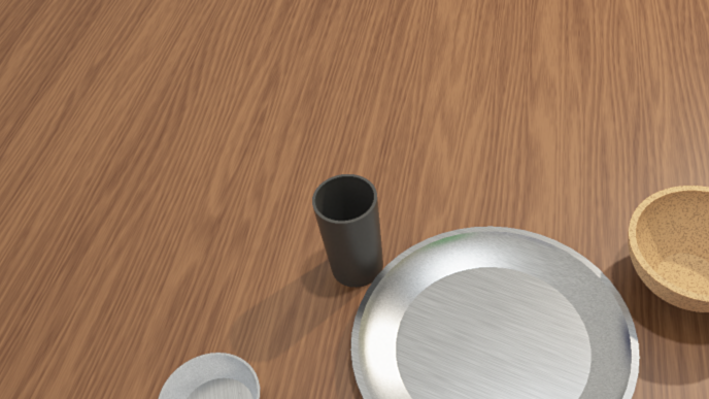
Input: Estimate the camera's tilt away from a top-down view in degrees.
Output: 42
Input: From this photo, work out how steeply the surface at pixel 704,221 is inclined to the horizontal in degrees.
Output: 59
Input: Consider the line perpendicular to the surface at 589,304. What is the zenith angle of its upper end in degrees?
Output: 23
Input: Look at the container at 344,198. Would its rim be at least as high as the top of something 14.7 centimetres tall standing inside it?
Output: No.
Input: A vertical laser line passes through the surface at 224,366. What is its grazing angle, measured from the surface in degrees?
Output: 20
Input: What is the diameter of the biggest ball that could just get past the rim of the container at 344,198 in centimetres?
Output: 4.1
